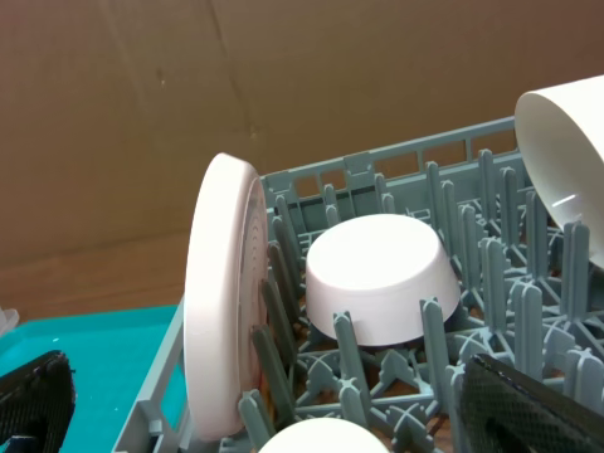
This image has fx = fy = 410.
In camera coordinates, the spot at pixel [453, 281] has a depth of 30.3 cm.
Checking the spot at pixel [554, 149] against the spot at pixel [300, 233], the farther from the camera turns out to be the spot at pixel [300, 233].
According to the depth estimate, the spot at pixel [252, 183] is 23.9 cm from the camera.
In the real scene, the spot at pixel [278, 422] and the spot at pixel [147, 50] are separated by 50.0 cm, point to point.
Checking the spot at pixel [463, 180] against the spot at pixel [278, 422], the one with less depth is the spot at pixel [278, 422].
